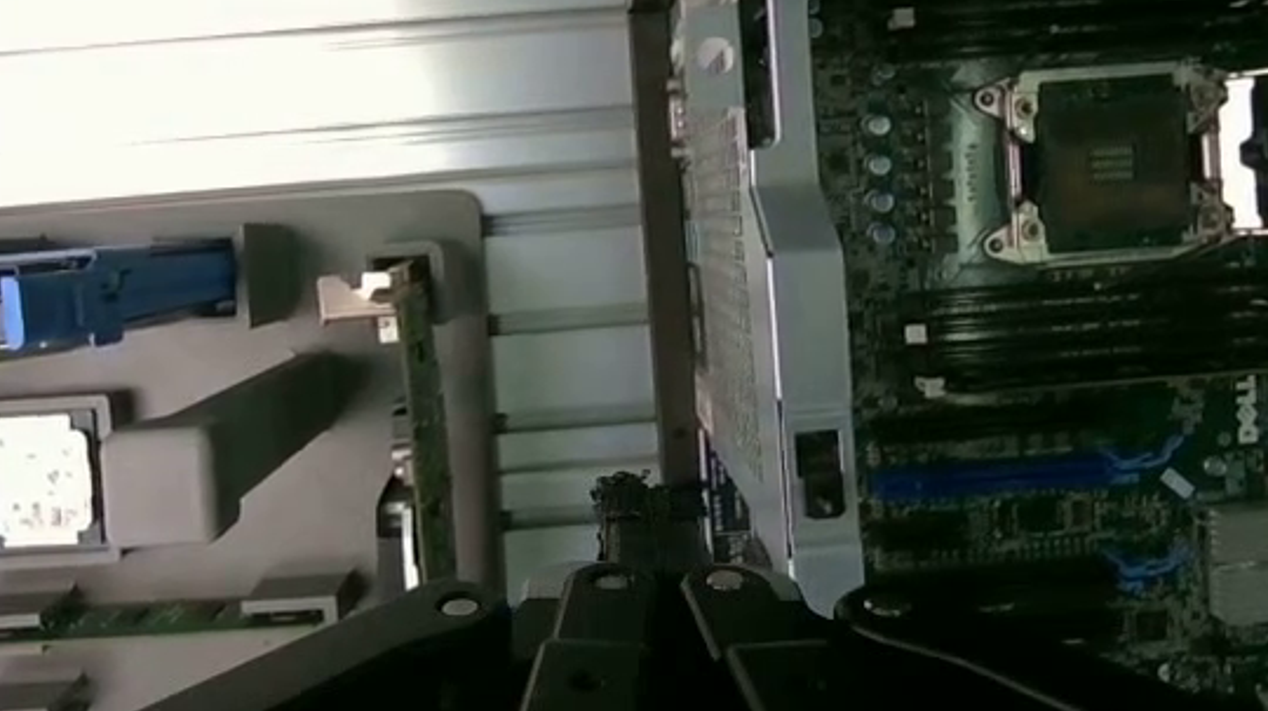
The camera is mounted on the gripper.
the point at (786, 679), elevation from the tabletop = 11.2 inches.
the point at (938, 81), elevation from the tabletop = 0.7 inches.
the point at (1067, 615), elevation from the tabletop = 0.7 inches.
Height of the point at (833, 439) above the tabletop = 6.5 inches.
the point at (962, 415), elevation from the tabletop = 0.8 inches.
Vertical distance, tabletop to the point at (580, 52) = 0.0 inches.
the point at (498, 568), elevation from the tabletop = 0.0 inches.
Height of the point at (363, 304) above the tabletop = 4.9 inches.
